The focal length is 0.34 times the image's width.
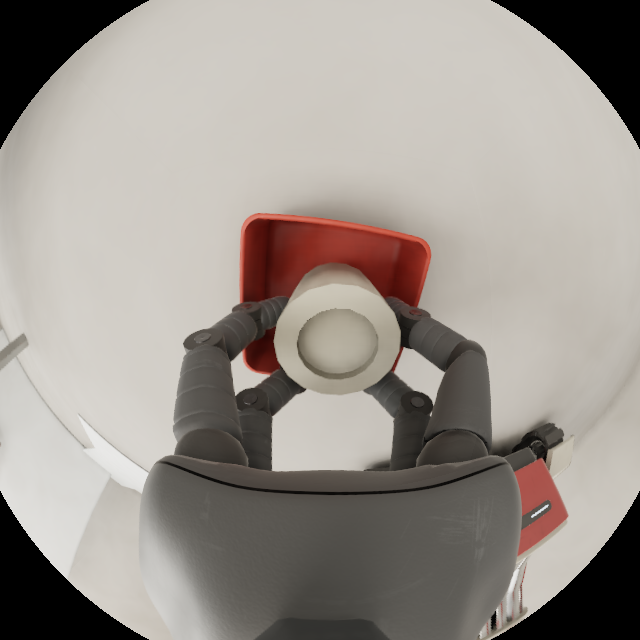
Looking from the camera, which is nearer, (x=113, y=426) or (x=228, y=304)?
(x=228, y=304)

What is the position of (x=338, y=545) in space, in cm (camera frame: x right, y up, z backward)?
(0.2, -2.9, -1.7)

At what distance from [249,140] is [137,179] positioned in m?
0.116

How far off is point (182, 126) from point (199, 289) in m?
0.148

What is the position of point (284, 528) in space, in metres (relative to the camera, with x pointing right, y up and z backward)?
(-0.005, -0.028, -0.020)

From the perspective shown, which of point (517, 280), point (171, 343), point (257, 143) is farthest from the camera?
point (171, 343)

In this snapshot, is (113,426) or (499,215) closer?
(499,215)

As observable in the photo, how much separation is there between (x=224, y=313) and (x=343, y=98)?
19.8 centimetres

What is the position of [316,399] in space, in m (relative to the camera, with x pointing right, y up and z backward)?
(-0.004, -0.082, -0.217)

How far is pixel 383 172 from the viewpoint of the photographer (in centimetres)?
12.3

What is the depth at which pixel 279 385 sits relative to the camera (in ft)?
0.358

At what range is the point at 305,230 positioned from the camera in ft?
0.467

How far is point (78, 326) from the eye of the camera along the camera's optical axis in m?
0.199

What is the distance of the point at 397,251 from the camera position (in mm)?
144

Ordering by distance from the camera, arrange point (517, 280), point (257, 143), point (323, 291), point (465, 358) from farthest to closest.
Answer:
point (517, 280)
point (257, 143)
point (323, 291)
point (465, 358)

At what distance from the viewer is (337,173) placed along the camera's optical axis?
0.126m

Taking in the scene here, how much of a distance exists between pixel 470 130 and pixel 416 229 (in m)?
0.107

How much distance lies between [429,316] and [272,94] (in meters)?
0.185

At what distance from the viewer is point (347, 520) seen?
0.068 ft

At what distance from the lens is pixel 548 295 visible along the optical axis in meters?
0.150

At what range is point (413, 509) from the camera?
0.071ft

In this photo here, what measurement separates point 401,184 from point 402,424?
14.9 centimetres
